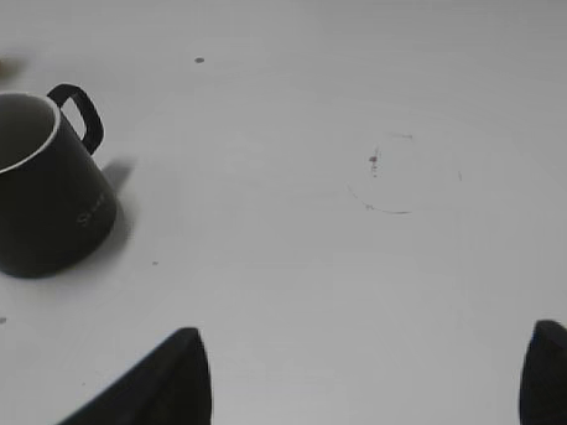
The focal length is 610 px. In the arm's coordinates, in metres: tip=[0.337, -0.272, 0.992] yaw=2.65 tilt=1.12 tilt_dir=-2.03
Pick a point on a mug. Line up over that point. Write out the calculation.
Mug: pixel (46, 202)
Where the gripper would land: below the image
Error right in the image ≈ -0.196 m
Error up in the image ≈ 0.197 m
Image right, in the arm's axes = (cos(yaw), sin(yaw)) = (cos(2.65), sin(2.65)) = (-0.882, 0.472)
Image up, in the arm's axes = (-sin(yaw), cos(yaw)) = (-0.472, -0.882)
Move = error right × image right + error up × image up = -0.196 × (-0.882, 0.472) + 0.197 × (-0.472, -0.882) = (0.080, -0.266) m
Target = tip + move = (0.337, -0.272) + (0.080, -0.266) = (0.417, -0.538) m
Distance to move = √(0.080² + (-0.266)²) = 0.278 m
Already lined up (within 0.02 m)? 0.278 ≥ 0.02, so no
